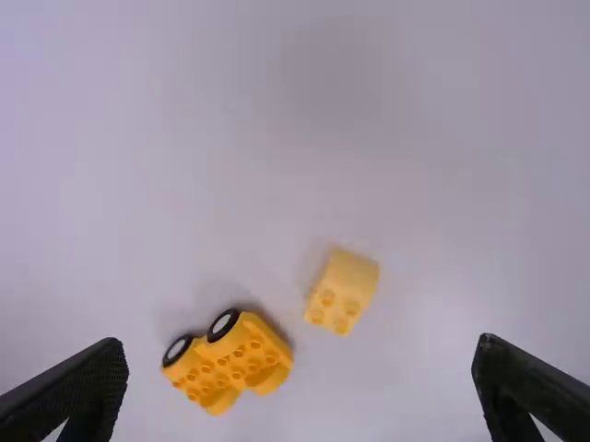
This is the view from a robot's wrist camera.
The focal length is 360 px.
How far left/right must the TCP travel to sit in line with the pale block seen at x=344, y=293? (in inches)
1.1 right
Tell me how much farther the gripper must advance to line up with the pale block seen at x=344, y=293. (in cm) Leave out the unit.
11.1
